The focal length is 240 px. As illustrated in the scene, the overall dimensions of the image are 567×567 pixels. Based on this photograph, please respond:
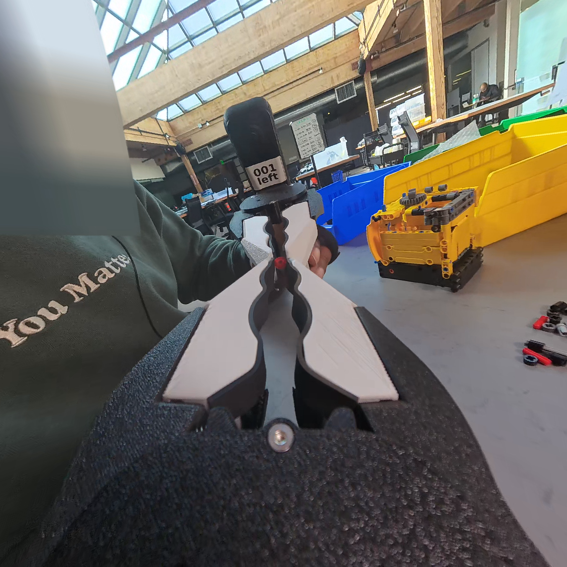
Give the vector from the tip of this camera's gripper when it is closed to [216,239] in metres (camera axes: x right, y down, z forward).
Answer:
(-0.125, -0.069, 0.295)

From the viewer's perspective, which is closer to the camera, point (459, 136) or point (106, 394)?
point (106, 394)

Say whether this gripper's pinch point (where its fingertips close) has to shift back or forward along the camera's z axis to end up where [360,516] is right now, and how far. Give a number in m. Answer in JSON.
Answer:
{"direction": "back", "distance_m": 0.112}

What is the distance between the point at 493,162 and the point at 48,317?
2.407 ft

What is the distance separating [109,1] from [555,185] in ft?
21.02

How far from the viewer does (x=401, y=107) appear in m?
4.72

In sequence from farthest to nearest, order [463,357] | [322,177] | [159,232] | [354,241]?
[322,177]
[354,241]
[159,232]
[463,357]

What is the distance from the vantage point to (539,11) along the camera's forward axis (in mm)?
3651

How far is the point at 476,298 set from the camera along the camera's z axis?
251mm

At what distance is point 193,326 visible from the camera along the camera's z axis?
8.6cm

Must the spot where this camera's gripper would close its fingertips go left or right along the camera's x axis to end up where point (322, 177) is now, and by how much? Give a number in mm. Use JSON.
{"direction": "right", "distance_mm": 468}

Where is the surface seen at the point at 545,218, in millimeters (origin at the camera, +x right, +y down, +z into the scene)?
(363, -89, 329)

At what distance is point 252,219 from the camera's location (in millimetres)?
228

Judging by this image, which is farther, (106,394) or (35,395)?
(106,394)

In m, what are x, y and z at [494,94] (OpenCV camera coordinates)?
(4.007, -3.587, 4.511)

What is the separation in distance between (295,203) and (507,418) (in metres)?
0.22

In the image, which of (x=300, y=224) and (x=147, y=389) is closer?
(x=147, y=389)

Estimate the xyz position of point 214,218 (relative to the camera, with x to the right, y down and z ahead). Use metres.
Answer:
(-1.248, -1.168, 4.304)

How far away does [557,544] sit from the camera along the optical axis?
0.345 feet

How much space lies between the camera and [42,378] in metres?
0.17

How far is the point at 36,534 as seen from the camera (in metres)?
0.17

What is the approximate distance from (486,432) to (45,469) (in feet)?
0.96

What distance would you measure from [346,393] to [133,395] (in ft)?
0.19

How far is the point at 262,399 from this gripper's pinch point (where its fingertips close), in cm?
14.7

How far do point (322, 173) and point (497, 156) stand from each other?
2.57 metres

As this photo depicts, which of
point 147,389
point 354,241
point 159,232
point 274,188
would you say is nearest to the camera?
point 147,389

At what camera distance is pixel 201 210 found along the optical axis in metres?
3.87
